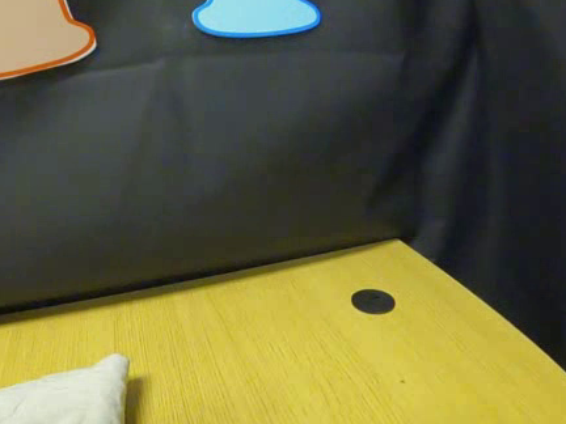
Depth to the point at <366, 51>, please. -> It's about 53.6 cm away.
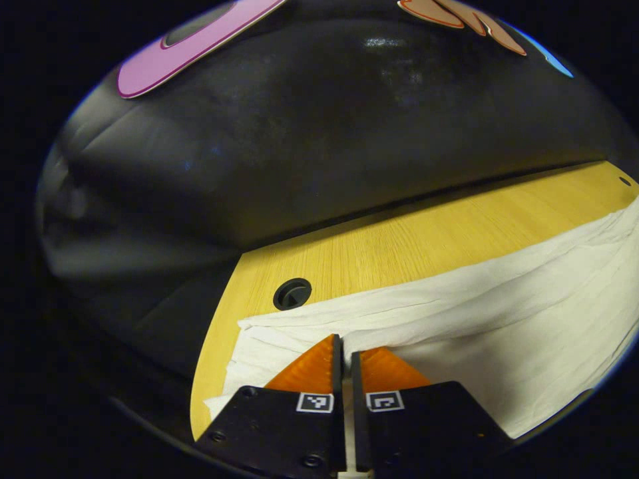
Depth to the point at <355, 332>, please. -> It's about 15.6 cm away.
